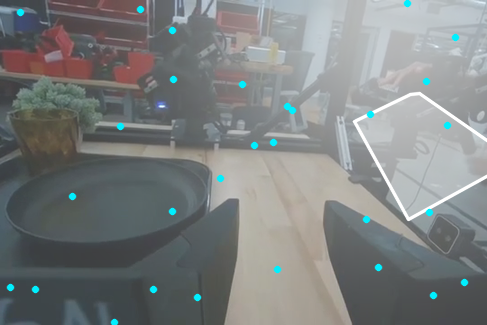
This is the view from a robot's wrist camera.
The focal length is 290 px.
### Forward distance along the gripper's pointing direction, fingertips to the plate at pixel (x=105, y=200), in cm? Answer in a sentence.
For the fingertips to be even with the plate at pixel (x=105, y=200), the arm must advance 29.2 centimetres.

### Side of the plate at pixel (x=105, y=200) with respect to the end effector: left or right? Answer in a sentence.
Relative to my fingers, the plate at pixel (x=105, y=200) is on my left.

